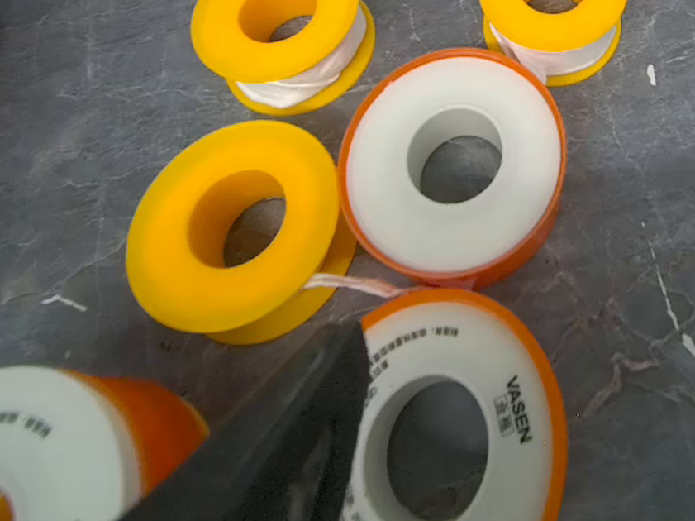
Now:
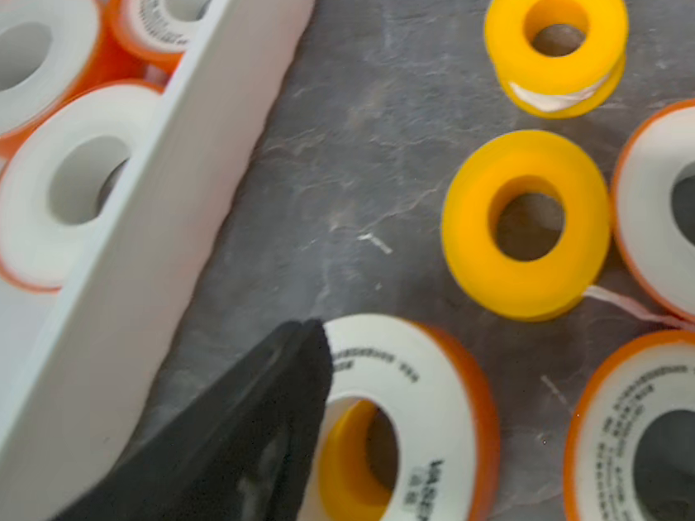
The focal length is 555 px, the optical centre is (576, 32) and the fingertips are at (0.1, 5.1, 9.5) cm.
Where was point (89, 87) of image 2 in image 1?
out of view
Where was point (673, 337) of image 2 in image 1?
[408, 301]
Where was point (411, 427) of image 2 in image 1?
[36, 494]
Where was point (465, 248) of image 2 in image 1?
[156, 269]
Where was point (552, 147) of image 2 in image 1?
[270, 135]
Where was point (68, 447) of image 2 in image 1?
out of view
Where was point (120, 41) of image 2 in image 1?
out of view
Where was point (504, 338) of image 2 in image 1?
[235, 369]
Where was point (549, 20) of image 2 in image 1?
[281, 12]
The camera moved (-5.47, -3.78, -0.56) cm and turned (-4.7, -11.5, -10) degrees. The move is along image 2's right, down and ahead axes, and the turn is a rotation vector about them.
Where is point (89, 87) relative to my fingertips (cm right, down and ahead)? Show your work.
Match in image 1: out of view, so can't triangulate
Depth by eye ~ 22.1 cm
Right of the camera ~ -19.4 cm
Down from the camera ~ 2.0 cm
Offset = (right, down, depth) - fingertips = (-19.4, 2.0, 22.1) - (0.1, 5.1, 9.5) = (-19.5, -3.1, 12.6) cm
Is that point where the fingertips would close? no
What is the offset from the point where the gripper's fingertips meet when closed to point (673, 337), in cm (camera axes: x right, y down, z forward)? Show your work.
Match in image 1: (408, 301)
Lens distortion: small
With the camera's turn undone = (408, 301) rotated by (4.7, 11.5, 10) degrees = (491, 215)
Parallax in x = 491 - 673 = -182 px
Pixels from centre = 491 - 576 = -85 px
Depth = (focal length * move right - pixels from centre * move ahead) / parallax = (555 * (-5.47) - (-85) * (-0.56)) / (-182) = (-3035.85 - 47.6) / (-182) = -3083.45 / (-182) = 16.9 cm
Right of the camera ~ 3.0 cm
Down from the camera ~ 8.6 cm
Offset = (right, down, depth) - fingertips = (3.0, 8.6, 16.9) - (0.1, 5.1, 9.5) = (2.9, 3.5, 7.4) cm
Is that point where the fingertips would close? no
